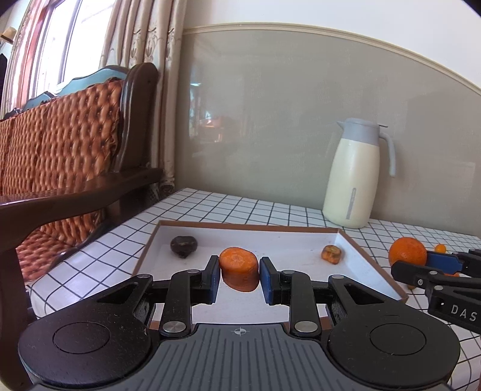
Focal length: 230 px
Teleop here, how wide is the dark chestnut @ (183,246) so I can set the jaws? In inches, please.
1.6 inches.
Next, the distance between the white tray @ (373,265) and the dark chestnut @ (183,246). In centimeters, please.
29.2 centimeters.
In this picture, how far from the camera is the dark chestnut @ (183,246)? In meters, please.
0.330 meters.
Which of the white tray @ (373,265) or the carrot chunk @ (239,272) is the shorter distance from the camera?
The carrot chunk.
